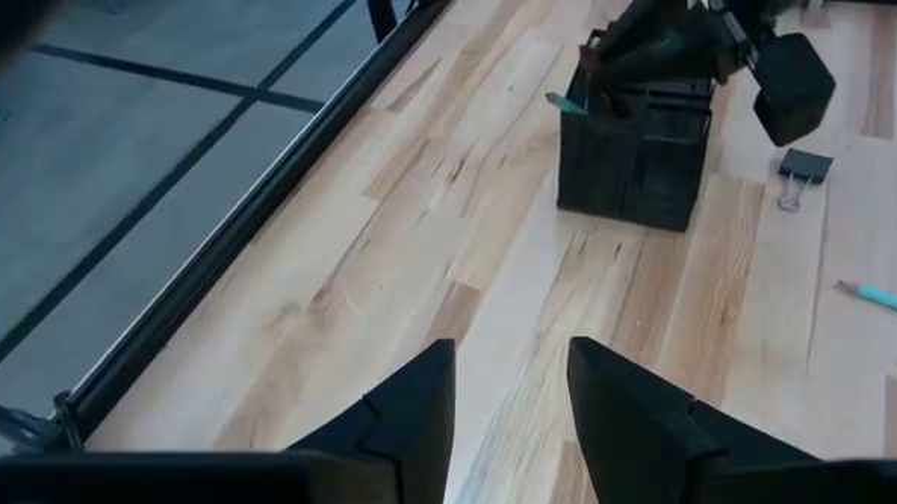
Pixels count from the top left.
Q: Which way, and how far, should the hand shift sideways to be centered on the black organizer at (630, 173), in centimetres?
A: Right 10.7 centimetres.
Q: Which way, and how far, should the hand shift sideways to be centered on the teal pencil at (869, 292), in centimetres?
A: Right 26.5 centimetres.
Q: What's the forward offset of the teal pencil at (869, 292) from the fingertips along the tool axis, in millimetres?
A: 216 millimetres.
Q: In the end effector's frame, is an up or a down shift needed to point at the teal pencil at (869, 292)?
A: Down.
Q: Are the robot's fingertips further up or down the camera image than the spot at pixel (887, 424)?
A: Up.
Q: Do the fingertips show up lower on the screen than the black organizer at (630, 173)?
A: Yes.
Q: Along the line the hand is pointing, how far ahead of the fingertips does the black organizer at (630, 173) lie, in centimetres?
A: 27.3 centimetres.
